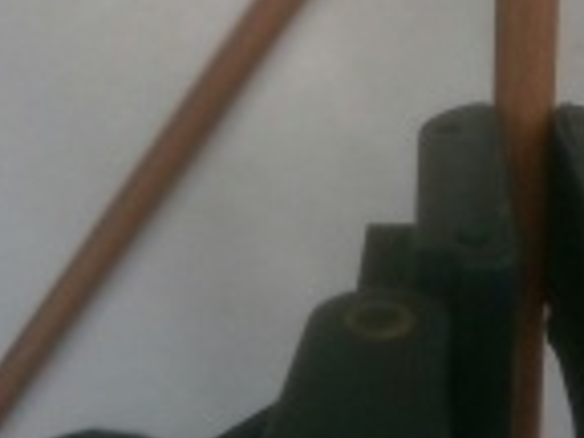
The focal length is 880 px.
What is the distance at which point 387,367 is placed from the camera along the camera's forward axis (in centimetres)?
6.2

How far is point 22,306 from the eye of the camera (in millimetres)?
165

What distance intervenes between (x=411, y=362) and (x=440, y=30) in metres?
0.10

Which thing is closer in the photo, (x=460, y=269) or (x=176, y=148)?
(x=460, y=269)

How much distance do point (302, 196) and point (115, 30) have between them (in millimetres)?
43

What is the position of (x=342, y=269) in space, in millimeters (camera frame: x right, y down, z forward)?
(9, 9, 155)

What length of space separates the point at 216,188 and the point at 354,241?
1.00 inches

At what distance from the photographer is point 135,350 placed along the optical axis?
0.532ft

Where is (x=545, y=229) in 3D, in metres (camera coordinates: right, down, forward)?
(0.026, 0.001, 0.089)

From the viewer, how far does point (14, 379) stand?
0.17 meters

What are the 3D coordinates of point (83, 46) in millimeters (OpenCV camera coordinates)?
(-35, -30, 159)

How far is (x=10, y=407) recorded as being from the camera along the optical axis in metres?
0.17

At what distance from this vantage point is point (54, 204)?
0.532 feet

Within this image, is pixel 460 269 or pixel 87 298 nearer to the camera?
pixel 460 269

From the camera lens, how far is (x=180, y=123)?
0.16 metres

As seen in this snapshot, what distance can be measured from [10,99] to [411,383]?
120 mm

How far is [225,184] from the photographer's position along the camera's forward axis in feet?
0.52

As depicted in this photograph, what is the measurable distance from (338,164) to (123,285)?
43 millimetres

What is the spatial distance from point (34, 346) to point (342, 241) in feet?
0.18

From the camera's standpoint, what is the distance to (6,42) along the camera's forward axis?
16.1 centimetres
